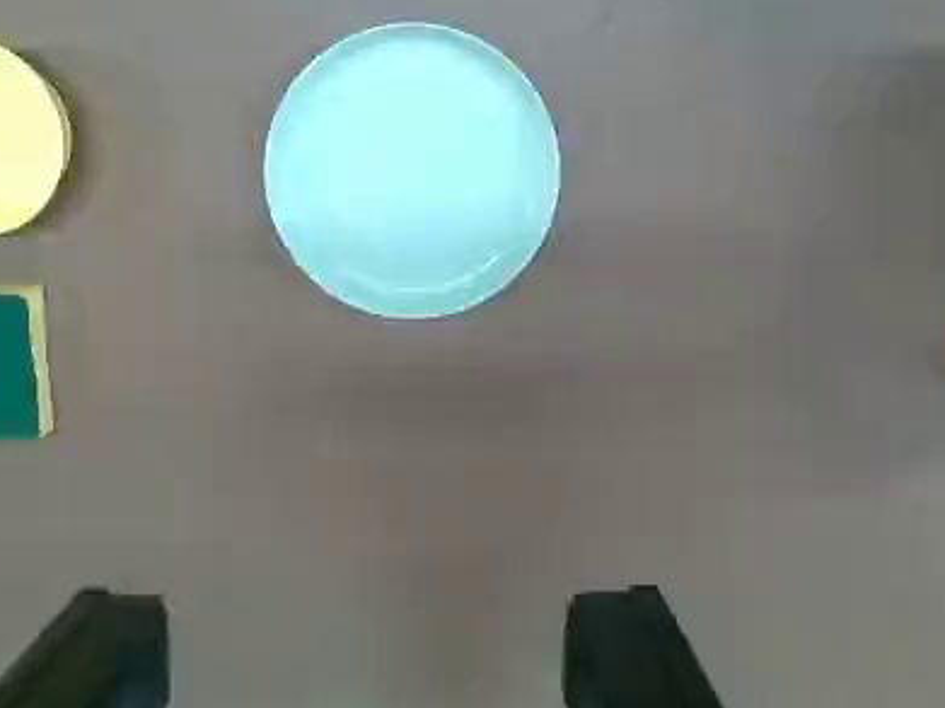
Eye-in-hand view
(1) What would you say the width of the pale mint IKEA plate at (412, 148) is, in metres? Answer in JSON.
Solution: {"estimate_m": 0.183}
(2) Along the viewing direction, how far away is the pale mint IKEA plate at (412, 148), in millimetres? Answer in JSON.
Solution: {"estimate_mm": 595}
